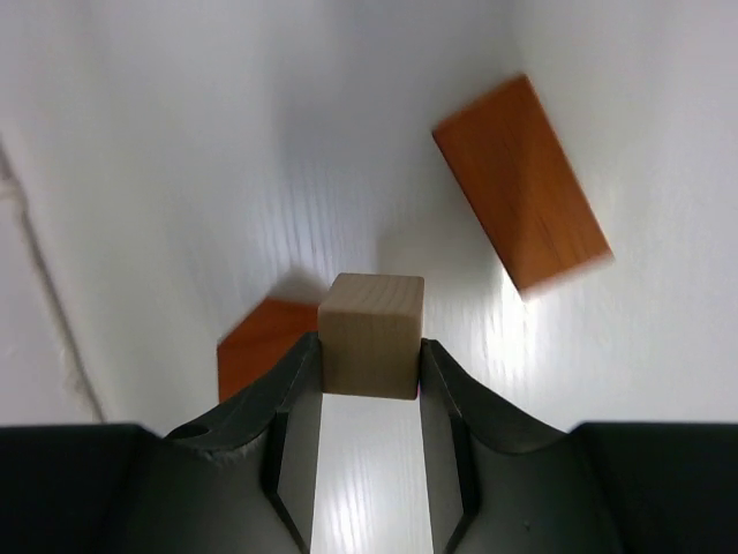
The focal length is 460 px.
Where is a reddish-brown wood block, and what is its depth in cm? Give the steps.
Position in the image: (503, 152)
Opposite edges: (477, 100), (562, 271)
Size in the image = sqrt((562 - 477)**2 + (271 - 100)**2) = 191 px
Actual size ~ 5.7 cm
Distance from the camera = focal length * actual size / size in the image = 460 * 5.7 / 191 = 13.7 cm
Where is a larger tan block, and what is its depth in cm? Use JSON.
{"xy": [370, 316], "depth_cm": 12.8}
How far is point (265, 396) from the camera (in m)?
0.09
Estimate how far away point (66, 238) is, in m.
0.20
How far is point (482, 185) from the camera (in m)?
0.13
